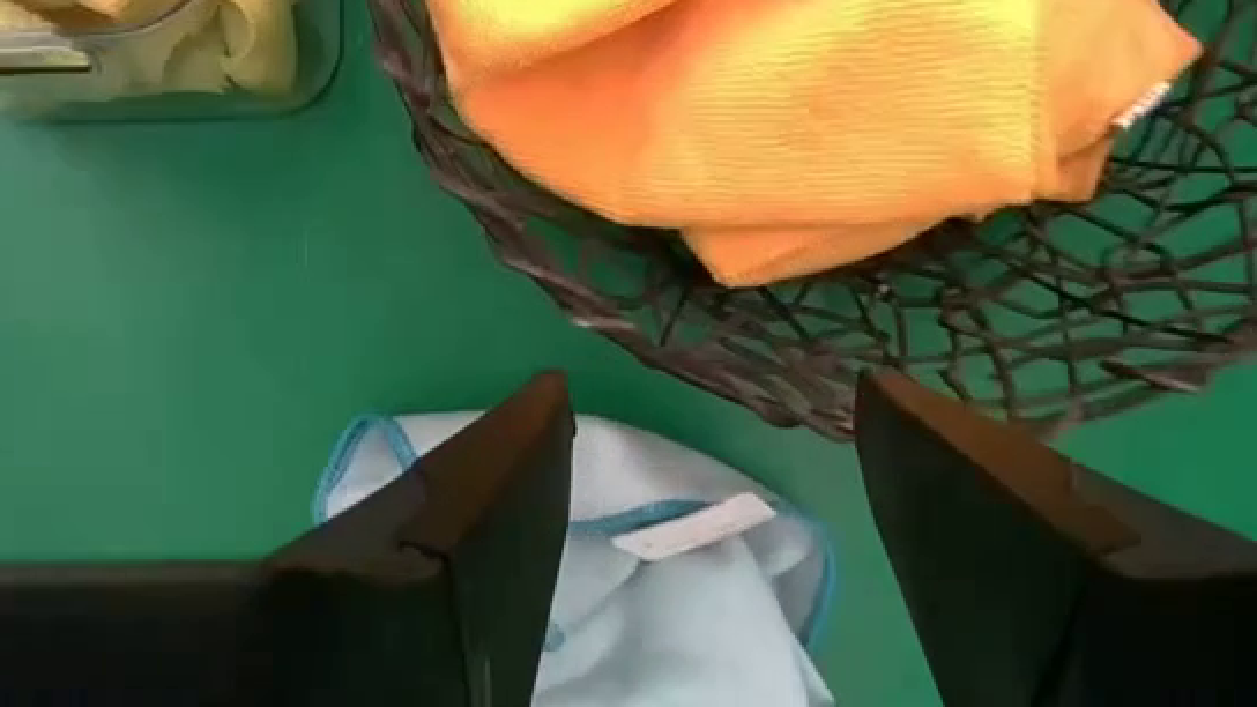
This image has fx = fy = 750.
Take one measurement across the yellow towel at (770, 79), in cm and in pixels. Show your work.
Real size ≈ 23.3 cm
Edge pixels: (451, 79), (1165, 79)
Apparent size = 1165 − 451 = 714 px
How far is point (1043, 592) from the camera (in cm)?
6.5
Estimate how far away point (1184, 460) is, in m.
0.290
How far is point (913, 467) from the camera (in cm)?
8.7
